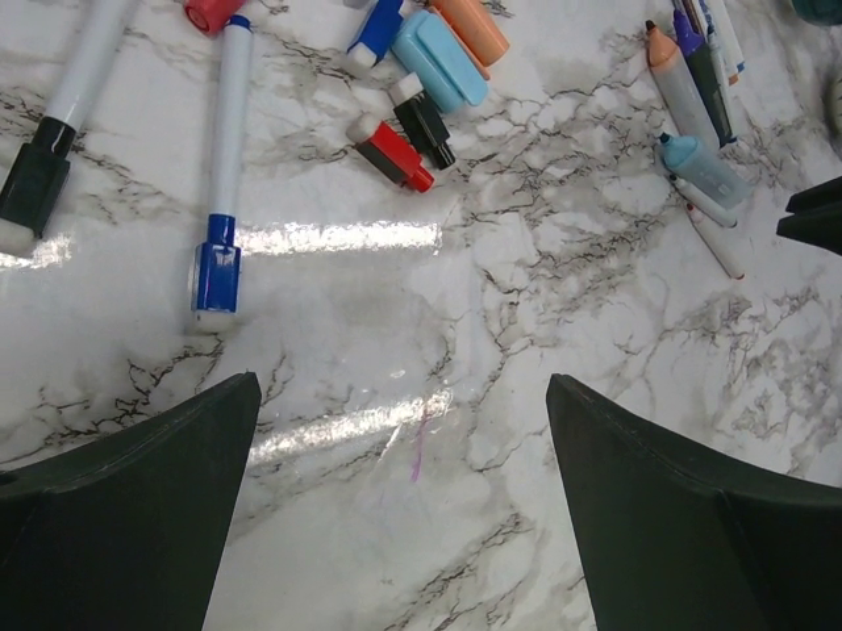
Q1. Is the white-bodied pen @ 712,235 left or right of the gripper, and by how much? Tell me briefly.
A1. Approximately 220 mm right.

Q2. Compute the distance along the gripper's forward axis from the finger tips to the white-bodied pen @ 712,235. Answer in a sentence.
A2. It's 211 mm.

Q3. What's the horizontal offset of the orange cap @ 475,32 from the tool tip in this view? Tell me briefly.
A3. 29 mm right, approximately.

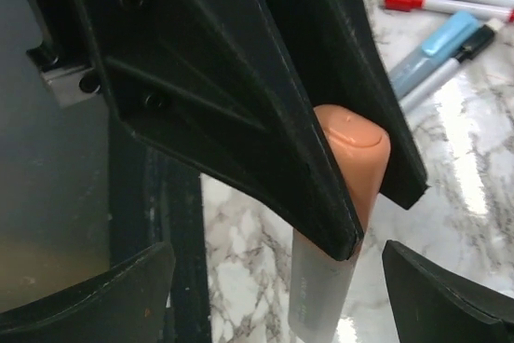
Q4. Is the highlighter pen @ 439,47 left or right of the gripper, and by how much? Tell me briefly.
A4. Approximately 123 mm right.

Q5. Compute the distance along the gripper's forward axis from the finger tips to the highlighter pen @ 439,47. Answer in a sentence.
A5. It's 193 mm.

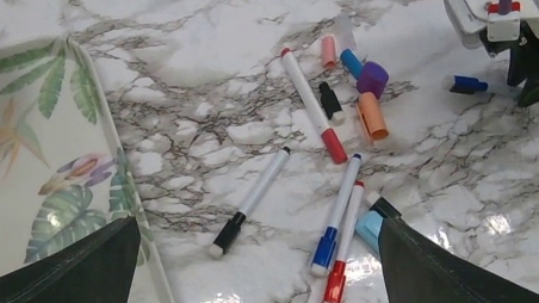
Q6. Is the purple highlighter left or right of the gripper, and by how much? Tell me briefly.
A6. Approximately 91 mm right.

Q7. Compute the distance along the gripper's forward axis from the finger tips to the purple highlighter. Answer in a sentence.
A7. It's 243 mm.

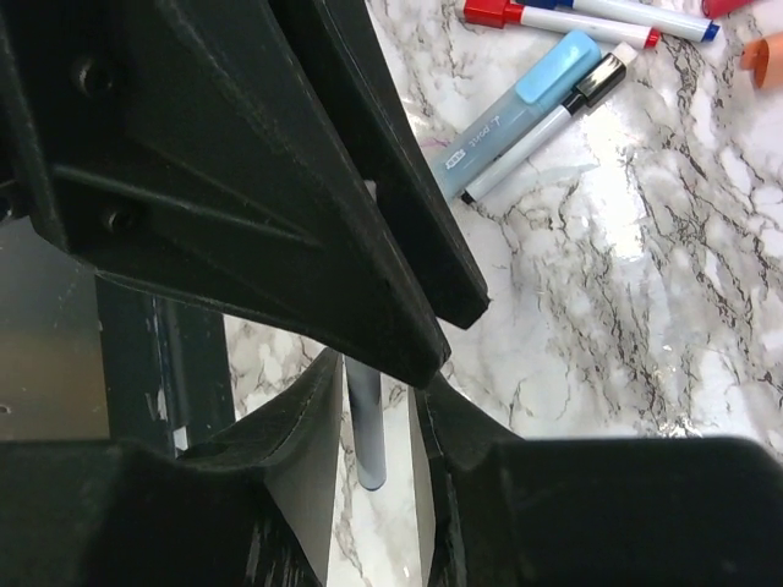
Q8. Is the blue cap @ 575,55 left or right of the gripper, and by how much? Tell me briefly.
A8. Approximately 100 mm right.

Q9. Compute the distance along the gripper's forward axis from the finger tips to the orange-capped highlighter. Answer in a sentence.
A9. It's 142 mm.

